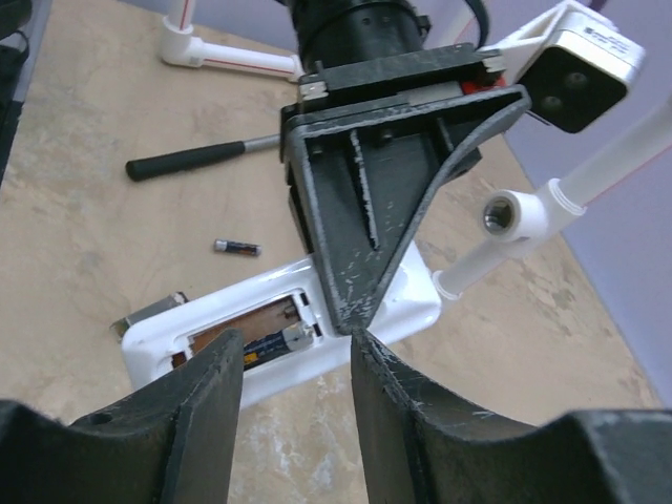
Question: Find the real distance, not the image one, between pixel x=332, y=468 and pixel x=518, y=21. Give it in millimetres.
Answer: About 735 mm.

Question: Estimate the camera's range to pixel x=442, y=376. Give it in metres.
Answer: About 0.430 m.

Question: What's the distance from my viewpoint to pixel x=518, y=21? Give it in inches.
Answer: About 29.6 in.

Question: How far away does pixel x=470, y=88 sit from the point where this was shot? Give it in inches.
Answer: About 7.9 in.

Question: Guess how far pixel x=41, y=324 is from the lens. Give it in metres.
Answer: About 0.296 m.

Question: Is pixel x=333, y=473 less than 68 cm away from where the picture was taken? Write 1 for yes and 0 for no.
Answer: 1

